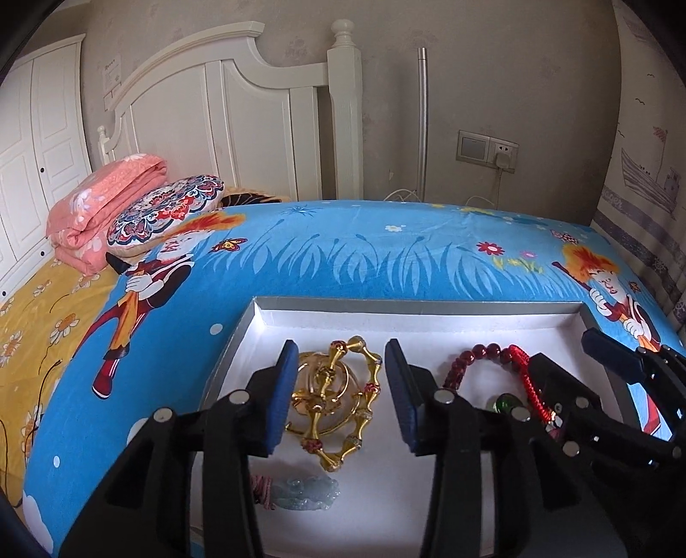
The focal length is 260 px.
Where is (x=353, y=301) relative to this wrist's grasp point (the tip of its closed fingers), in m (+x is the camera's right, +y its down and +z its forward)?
(0.008, -0.022, 0.057)

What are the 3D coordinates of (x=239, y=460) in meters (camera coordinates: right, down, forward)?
(-0.025, 0.043, 0.051)

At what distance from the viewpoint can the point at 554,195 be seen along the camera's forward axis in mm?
552

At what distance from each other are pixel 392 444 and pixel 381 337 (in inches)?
3.11

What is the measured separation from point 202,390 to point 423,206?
0.368m

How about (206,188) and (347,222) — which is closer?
(347,222)

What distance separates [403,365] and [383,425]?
7.2 cm

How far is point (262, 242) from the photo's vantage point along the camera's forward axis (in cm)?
31.3

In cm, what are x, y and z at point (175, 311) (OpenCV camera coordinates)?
(-16.5, 2.9, 22.4)

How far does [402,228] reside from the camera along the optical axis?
0.330 metres

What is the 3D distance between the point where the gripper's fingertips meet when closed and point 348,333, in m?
0.063

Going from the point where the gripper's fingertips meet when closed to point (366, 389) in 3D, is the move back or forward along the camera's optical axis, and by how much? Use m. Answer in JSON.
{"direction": "forward", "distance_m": 0.021}

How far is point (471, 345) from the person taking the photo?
0.178 m

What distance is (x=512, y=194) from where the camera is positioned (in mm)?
609

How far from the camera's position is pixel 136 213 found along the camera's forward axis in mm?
504

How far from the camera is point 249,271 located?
0.270 m

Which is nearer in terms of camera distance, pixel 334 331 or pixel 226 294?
pixel 334 331

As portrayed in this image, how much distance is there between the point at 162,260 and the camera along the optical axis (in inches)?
11.32

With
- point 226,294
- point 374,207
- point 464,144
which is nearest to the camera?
point 226,294

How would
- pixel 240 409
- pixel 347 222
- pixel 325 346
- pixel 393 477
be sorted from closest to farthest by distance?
pixel 240 409 < pixel 393 477 < pixel 325 346 < pixel 347 222

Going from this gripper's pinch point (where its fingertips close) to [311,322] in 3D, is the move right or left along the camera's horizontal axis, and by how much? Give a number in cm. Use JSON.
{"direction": "left", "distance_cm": 2.3}

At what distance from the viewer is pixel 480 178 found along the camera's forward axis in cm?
62.1

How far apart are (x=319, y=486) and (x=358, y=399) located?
5.9 centimetres

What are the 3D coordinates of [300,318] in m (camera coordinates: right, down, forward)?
(-0.031, 0.026, 0.195)

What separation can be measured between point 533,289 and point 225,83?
36.76 inches

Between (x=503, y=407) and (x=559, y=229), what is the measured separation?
397 mm

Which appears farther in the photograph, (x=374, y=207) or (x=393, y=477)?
(x=374, y=207)
